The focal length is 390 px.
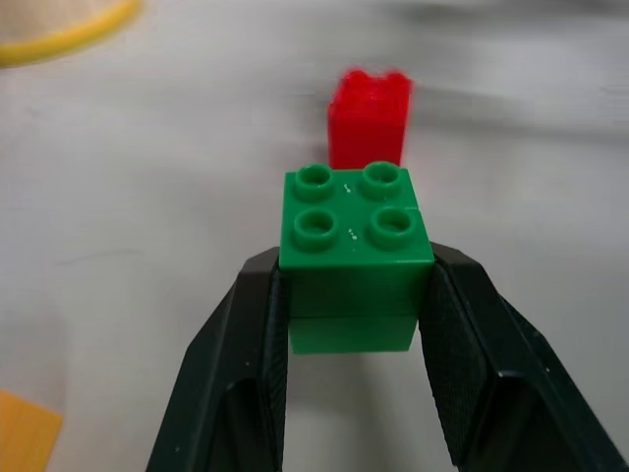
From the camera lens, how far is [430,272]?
0.081 metres

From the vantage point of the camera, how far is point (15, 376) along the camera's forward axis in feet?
0.406

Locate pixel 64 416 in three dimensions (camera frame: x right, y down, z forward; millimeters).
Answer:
(-75, 54, 115)

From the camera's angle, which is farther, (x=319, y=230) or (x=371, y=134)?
(x=371, y=134)

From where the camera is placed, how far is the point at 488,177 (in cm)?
16.7

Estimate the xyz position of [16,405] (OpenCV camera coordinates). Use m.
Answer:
(-0.079, 0.045, 0.102)

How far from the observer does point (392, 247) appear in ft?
0.264

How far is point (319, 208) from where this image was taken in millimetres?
86

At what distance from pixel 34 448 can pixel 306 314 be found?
8.6 centimetres

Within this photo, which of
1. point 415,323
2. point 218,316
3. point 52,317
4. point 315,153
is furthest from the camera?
point 315,153

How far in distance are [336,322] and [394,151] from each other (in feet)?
0.290

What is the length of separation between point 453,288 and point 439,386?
0.075 feet

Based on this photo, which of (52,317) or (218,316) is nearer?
(218,316)

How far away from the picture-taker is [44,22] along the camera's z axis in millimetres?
263

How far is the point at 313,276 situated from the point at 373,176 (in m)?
0.032

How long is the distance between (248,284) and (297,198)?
0.027 metres

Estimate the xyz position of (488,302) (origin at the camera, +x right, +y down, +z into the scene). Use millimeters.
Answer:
(30, 11, 67)

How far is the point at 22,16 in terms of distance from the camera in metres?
0.255

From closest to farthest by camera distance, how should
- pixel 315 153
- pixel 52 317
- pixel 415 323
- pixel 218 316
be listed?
pixel 218 316
pixel 415 323
pixel 52 317
pixel 315 153

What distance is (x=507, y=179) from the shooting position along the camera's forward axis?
165 millimetres

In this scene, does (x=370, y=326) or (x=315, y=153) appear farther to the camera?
(x=315, y=153)

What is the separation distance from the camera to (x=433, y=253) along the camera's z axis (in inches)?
3.32
